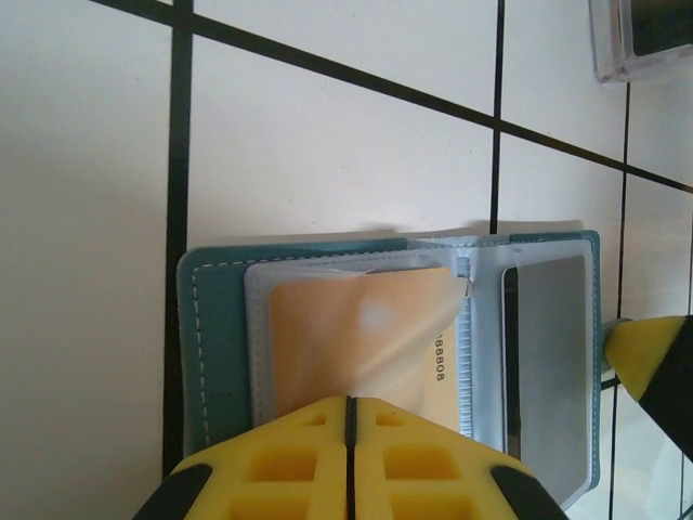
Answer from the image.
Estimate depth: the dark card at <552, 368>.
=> Roughly 154 millimetres
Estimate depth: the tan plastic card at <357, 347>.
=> Roughly 102 millimetres
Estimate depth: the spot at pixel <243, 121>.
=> Roughly 89 millimetres
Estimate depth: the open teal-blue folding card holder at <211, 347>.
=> Roughly 86 millimetres
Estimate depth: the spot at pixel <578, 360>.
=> Roughly 166 millimetres
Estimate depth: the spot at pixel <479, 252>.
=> Roughly 130 millimetres
